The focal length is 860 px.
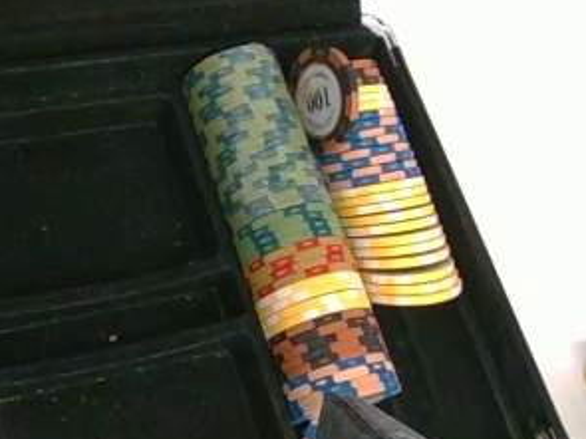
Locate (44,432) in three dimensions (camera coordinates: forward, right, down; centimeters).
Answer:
(27.7, -8.4, 7.2)

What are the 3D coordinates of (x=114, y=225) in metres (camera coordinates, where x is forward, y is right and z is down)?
(0.322, -0.068, 0.002)

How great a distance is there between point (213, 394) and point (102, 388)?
4.2 cm

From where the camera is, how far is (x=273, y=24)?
35.6 cm

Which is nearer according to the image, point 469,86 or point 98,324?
point 98,324

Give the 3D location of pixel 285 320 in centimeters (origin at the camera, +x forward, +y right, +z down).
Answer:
(30.1, -0.4, 3.5)

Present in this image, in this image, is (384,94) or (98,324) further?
(384,94)

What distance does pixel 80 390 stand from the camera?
0.29 m

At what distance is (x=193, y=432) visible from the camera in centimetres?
30.0

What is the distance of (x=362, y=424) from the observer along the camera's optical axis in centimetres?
12.9

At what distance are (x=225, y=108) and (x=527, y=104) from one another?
0.18 metres

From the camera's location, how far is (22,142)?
12.42 inches

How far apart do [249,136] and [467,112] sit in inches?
5.84

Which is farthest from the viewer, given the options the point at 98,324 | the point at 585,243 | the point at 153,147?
the point at 585,243

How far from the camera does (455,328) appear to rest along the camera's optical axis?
35.0cm

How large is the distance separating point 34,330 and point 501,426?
178mm

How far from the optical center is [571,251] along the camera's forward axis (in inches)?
16.53

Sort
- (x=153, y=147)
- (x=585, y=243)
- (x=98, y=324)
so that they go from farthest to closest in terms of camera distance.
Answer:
1. (x=585, y=243)
2. (x=153, y=147)
3. (x=98, y=324)

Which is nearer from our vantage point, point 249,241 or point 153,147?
point 249,241

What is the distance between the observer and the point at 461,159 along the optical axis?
0.42 m

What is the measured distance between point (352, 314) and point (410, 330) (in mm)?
57

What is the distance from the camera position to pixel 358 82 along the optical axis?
1.137 ft

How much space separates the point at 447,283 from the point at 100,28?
0.522ft
